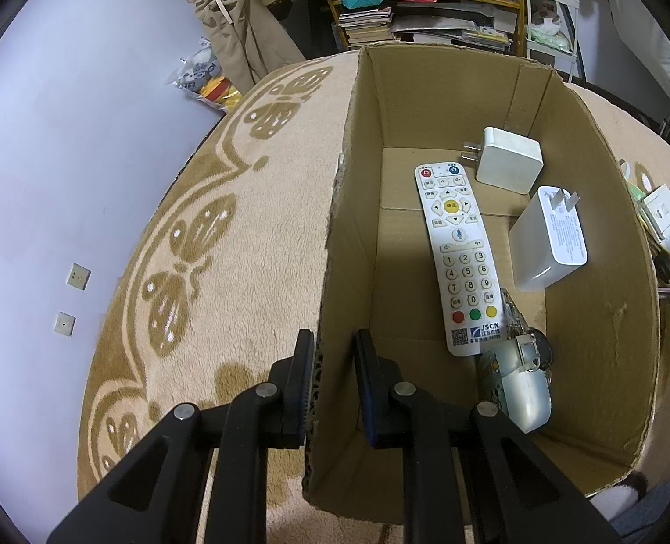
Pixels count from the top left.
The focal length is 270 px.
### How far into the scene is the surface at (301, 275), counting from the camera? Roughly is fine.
That's 21 cm.

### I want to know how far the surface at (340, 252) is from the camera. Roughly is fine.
The camera is 10 cm from the surface at (340, 252).

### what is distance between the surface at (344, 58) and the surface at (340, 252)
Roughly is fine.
About 44 cm.

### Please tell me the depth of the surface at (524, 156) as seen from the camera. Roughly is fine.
About 15 cm from the camera.

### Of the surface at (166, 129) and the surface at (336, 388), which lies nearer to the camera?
Should be the surface at (336, 388).

